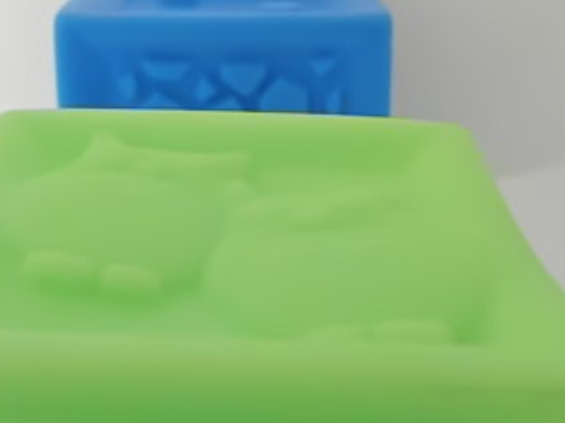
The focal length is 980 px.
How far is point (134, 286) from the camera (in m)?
0.080
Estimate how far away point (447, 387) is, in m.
0.071
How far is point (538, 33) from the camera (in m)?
0.203
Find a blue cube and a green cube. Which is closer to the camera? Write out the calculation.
Blue cube: pixel (245, 39), depth ≈ 15.3 cm
Green cube: pixel (72, 400), depth ≈ 7.1 cm
Compare the depths: 7.1 < 15.3
Closer: green cube
